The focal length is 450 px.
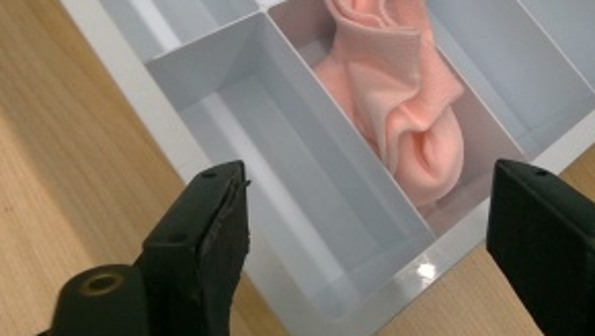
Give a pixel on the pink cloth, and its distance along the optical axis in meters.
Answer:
[401, 87], 0.171 meters

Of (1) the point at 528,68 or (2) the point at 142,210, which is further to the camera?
(1) the point at 528,68

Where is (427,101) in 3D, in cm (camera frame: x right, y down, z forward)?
(5.2, -2.6, 17.3)

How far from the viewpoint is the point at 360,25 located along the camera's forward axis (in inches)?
6.66

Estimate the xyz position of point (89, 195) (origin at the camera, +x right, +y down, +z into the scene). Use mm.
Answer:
(-91, 12, 203)

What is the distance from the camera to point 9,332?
0.18m

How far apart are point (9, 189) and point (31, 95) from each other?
4.5 centimetres

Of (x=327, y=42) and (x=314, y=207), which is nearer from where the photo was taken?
(x=314, y=207)

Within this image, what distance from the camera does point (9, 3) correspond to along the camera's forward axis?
0.23 m

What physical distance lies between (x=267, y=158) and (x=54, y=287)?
10.4 centimetres

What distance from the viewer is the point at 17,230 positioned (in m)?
0.19

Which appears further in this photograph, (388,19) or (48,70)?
(48,70)

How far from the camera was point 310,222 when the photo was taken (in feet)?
0.70

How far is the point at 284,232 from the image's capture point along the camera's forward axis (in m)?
0.21

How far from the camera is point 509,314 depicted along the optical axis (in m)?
0.22

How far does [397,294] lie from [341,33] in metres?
0.11

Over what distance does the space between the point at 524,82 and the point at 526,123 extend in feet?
0.08

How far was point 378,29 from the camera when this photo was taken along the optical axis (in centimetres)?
16.4

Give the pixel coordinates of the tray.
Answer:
(132, 58)
